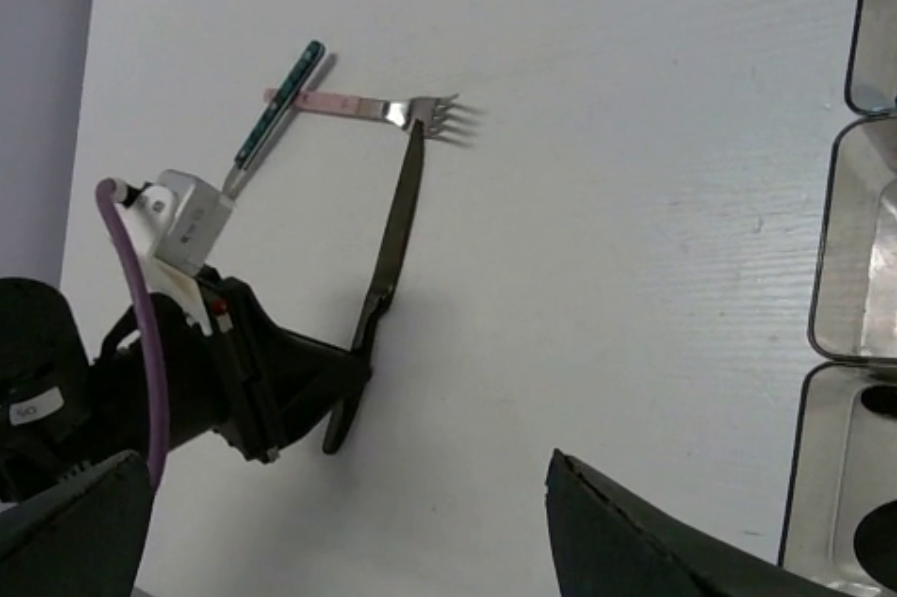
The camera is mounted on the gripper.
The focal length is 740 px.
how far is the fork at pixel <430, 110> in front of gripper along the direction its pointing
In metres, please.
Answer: Approx. 0.33 m.
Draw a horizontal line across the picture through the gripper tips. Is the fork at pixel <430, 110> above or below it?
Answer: Above.
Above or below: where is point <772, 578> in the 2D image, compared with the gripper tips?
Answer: Below.
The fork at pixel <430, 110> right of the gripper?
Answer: Yes.
